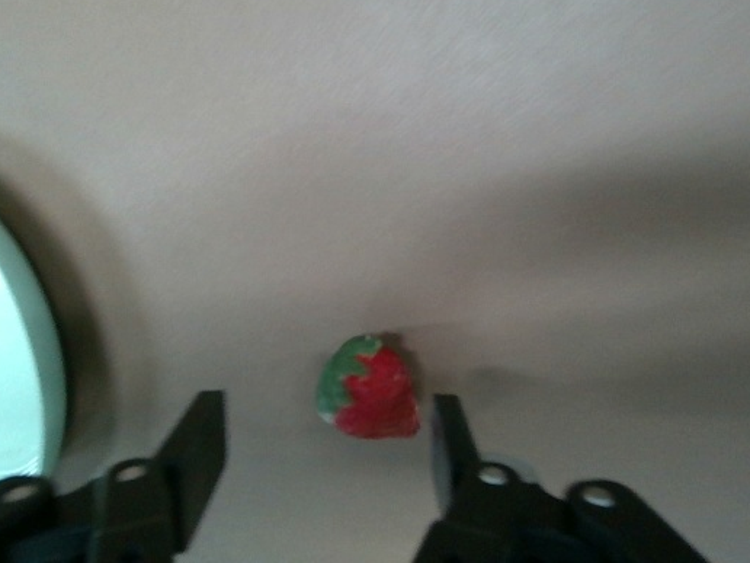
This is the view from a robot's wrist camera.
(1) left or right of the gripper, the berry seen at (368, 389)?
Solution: Right
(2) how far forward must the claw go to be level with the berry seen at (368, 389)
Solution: 0.009 m
